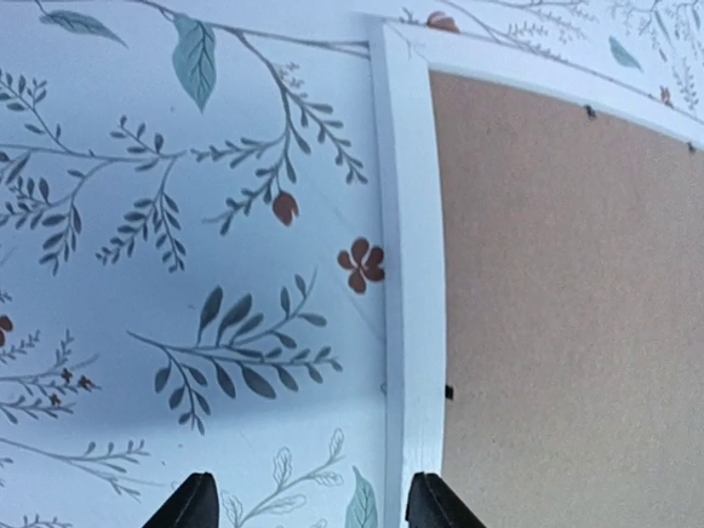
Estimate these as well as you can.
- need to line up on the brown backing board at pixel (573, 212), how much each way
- Right by 0.113 meters, up by 0.050 meters
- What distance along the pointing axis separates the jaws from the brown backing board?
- About 0.090 meters
